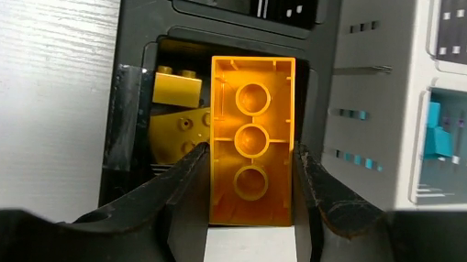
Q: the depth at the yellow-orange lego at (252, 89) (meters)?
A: 0.146m, roughly.
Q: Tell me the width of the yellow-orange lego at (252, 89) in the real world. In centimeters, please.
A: Probably around 3.2cm.
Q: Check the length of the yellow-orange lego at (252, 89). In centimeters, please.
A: It comes to about 6.5cm.
